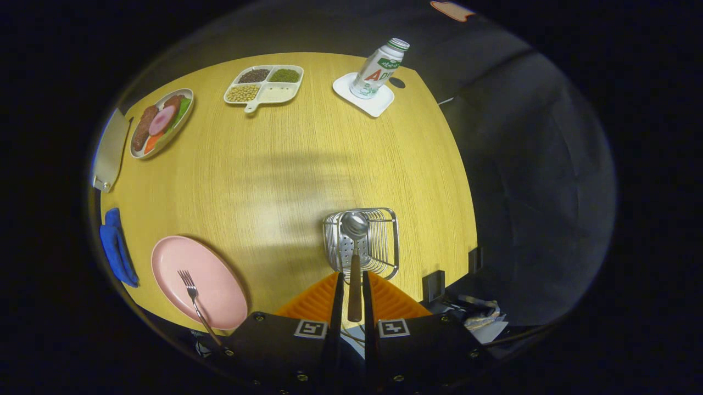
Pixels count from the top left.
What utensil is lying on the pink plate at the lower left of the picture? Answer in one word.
Fork
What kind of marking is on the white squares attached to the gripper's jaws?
They carry black-and-white square marker patterns.
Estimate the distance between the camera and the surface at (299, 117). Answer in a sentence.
The estimated depth of the surface at (299, 117) from the camera is 30 cm.
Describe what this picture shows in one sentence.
A robot gripper with orange jaws holds a utensil over a wire basket on a wooden table set with plates of food, a divided tray and a bottle.
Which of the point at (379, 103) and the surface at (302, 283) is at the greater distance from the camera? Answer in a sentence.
Between the surface at (302, 283) and the point at (379, 103), the one that lies farther from the camera is the point at (379, 103).
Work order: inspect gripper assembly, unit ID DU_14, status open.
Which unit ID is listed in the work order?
The unit ID listed is DU_14.
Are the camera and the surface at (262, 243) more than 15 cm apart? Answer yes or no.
yes
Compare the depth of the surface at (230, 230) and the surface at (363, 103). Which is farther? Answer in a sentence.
Of the pair the surface at (230, 230) and the surface at (363, 103), the one farther out is the surface at (363, 103).
